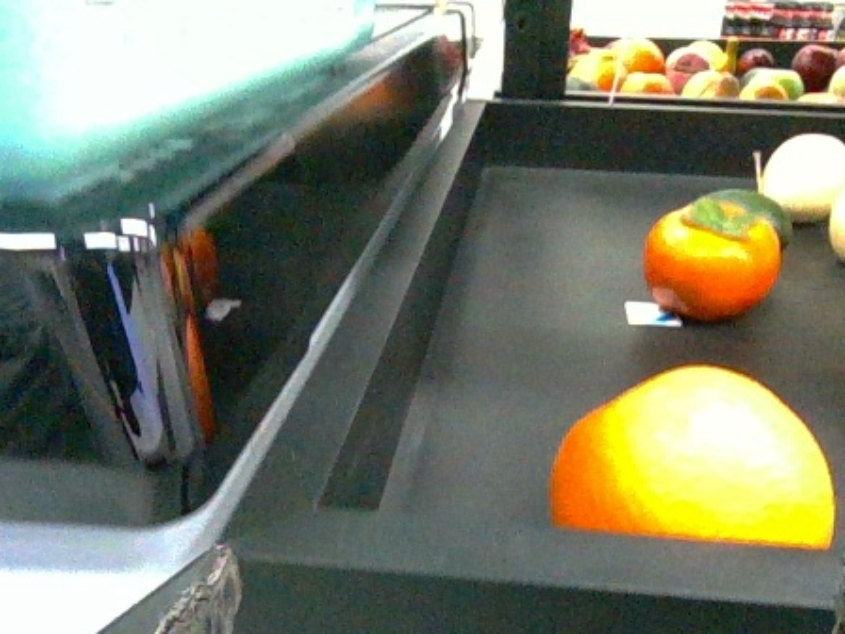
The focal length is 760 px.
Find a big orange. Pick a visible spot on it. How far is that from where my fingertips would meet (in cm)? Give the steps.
Where the fingertips would meet: pixel (534, 578), depth ≈ 10.2 cm
Big orange: pixel (695, 459), depth ≈ 21.7 cm
Ahead = object depth − fingertip depth = 21.7 − 10.2 = 11.5 cm
Right of the fingertips ≈ 5.6 cm
Down from the fingertips ≈ -1.0 cm
Straight-line distance = √(ahead² + right² + down²) = √(11.5² + 5.6² + (-1.0)²) = 12.8 cm
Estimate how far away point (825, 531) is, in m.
0.221
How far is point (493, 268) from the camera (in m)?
0.564
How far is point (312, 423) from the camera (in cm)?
22.8
